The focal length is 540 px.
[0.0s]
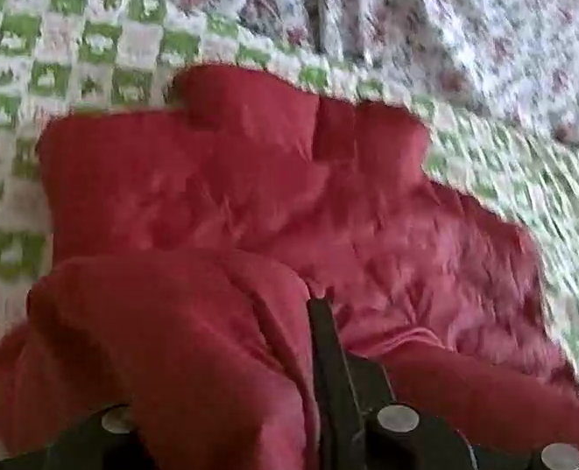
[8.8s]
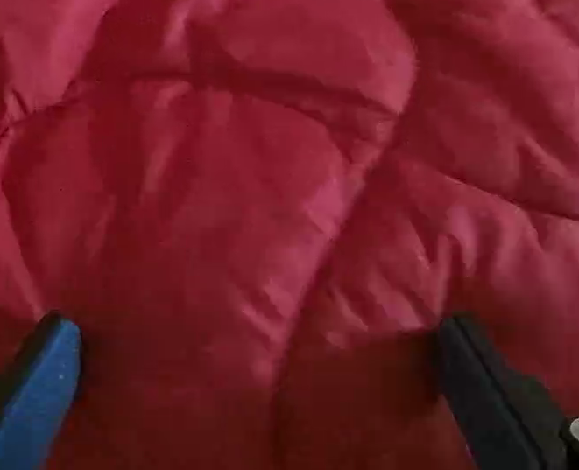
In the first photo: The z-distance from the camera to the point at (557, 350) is 0.432 meters.
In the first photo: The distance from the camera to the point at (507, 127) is 0.747 meters.
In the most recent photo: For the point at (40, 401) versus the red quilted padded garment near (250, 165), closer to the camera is the point at (40, 401).
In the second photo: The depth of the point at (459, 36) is 0.169 meters.
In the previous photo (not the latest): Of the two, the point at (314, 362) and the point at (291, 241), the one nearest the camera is the point at (314, 362).
